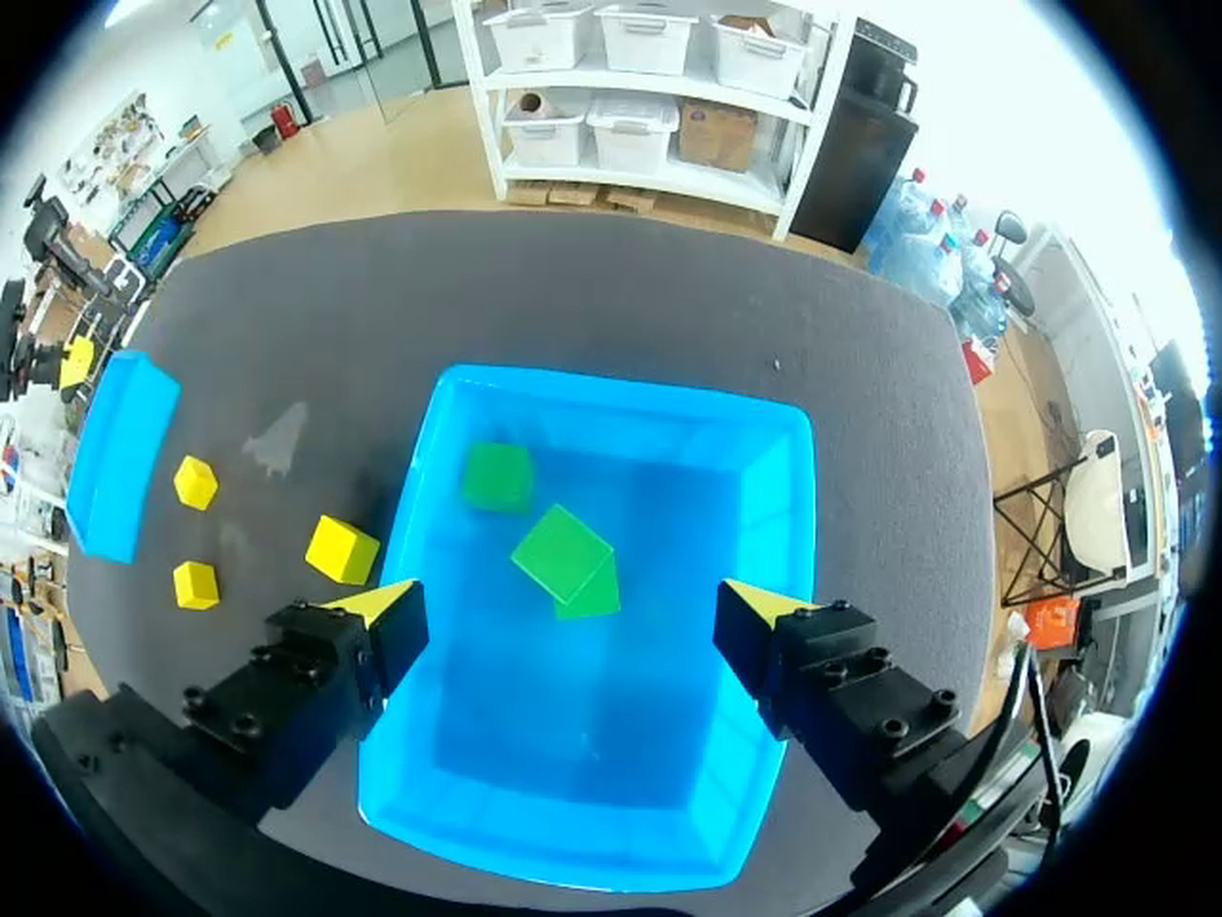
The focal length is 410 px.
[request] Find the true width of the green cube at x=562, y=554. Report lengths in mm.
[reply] Looks like 28 millimeters.
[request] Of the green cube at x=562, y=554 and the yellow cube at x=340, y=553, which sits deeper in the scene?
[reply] I think the yellow cube.
